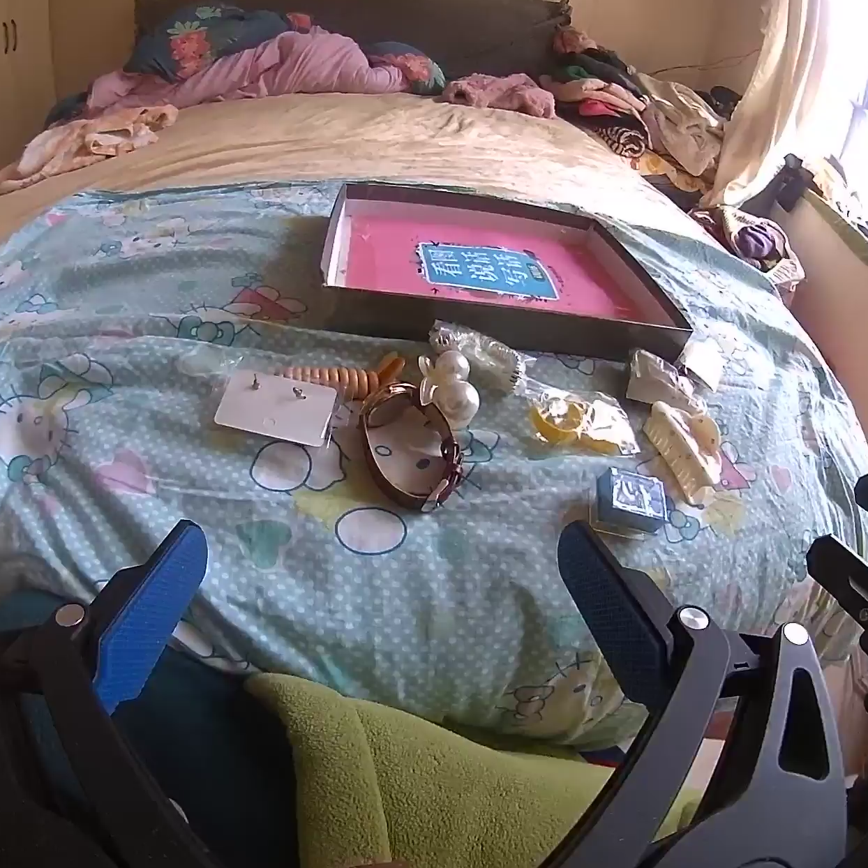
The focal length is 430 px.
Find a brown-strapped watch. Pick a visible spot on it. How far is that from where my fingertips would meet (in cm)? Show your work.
Where the fingertips would meet: at (378, 520), depth ≈ 13.1 cm
Brown-strapped watch: at (381, 409), depth ≈ 24.7 cm
Ahead = object depth − fingertip depth = 24.7 − 13.1 = 11.6 cm
Right of the fingertips ≈ 0.2 cm
Down from the fingertips ≈ -3.5 cm
Total distance = √(ahead² + right² + down²) = √(11.6² + 0.2² + (-3.5)²) = 12.1 cm
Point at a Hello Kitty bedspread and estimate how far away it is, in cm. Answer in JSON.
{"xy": [32, 434], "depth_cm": 22.5}
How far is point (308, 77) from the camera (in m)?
1.142
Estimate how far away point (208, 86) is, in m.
1.079
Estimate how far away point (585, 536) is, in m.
0.096
